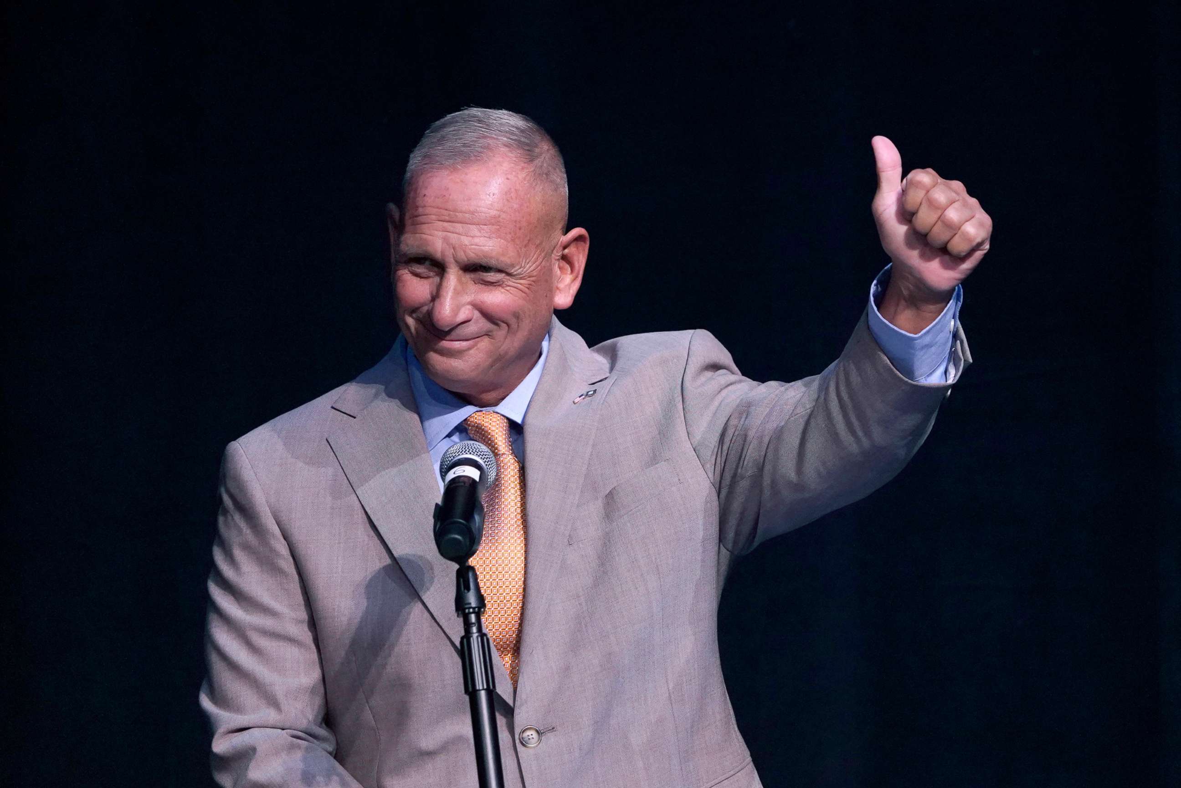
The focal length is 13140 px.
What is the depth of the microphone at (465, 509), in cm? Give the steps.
Edge pixels: (474, 441), (447, 559)
Actual size across the view ≈ 11.2 cm
Apparent size = √((474 − 447)² + (559 − 441)²) = 121 px
Depth = focal length × actual size / apparent size = 13140 × 11.2 / 121 = 1216.3 cm
